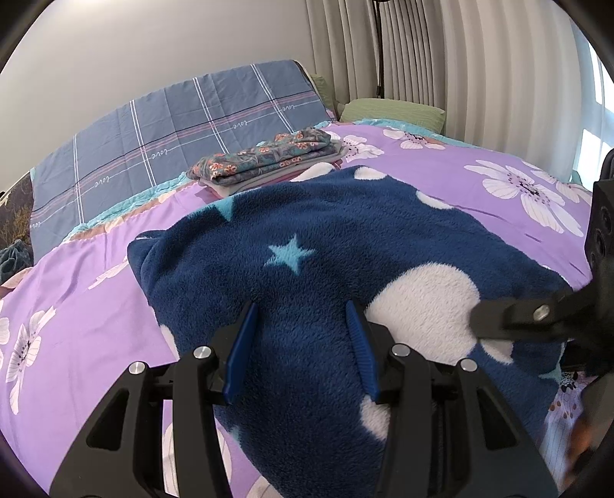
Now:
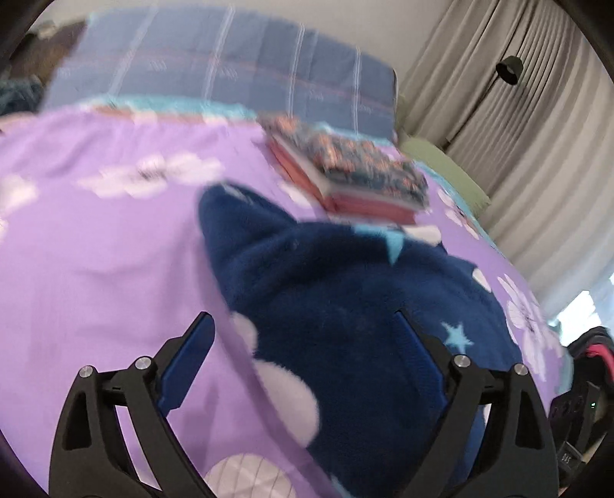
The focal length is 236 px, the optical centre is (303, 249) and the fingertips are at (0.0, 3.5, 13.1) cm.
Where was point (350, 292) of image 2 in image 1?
[194, 257]
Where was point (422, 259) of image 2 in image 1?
[259, 201]
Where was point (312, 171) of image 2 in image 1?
[218, 188]
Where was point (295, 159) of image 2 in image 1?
[212, 187]
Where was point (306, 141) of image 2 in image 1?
[205, 170]
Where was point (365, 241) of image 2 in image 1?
[199, 217]
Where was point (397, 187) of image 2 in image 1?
[293, 154]
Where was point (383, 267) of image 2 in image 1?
[221, 226]
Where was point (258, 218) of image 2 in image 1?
[145, 245]
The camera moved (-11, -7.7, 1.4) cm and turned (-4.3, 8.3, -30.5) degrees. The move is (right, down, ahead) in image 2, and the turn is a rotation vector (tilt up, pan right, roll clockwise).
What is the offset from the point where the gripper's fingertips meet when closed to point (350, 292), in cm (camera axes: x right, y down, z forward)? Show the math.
Match in image 1: (194, 257)
Lens distortion: small
Without the rotation = (194, 257) rotated by (4.3, -8.3, 30.5) degrees = (167, 169)
Parallax in x = 167 - 350 = -183 px
Pixels from centre = 167 - 303 = -136 px
Depth = (focal length × move right - pixels from centre × move ahead) / parallax = (236 × (-11) - (-136) × 1.4) / (-183) = (-2596 - (-190.4)) / (-183) = -2405.6 / (-183) = 13.1 cm
Right of the camera = (x - centre x) × depth / focal length = (350 - 303) × 13.1 / 236 = 2.6 cm
Down from the camera = (y - centre y) × depth / focal length = (292 - 249) × 13.1 / 236 = 2.4 cm
From the fingertips = (right, down, depth) - fingertips = (2.6, 2.4, 13.1) - (0.0, 3.5, 13.1) = (2.6, -1.1, 0.0) cm
If I closed now, would that point be between the fingertips? maybe
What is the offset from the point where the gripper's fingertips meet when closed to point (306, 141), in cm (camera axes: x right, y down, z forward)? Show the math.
Match in image 1: (205, 170)
Lens distortion: too large to triangulate
Depth ≈ 27.9 cm
Right of the camera ≈ 0.4 cm
Down from the camera ≈ -13.8 cm
From the fingertips = (right, down, depth) - fingertips = (0.4, -13.8, 27.9) - (0.0, 3.5, 13.1) = (0.4, -17.3, 14.8) cm
If I closed now, would that point be between the fingertips? no
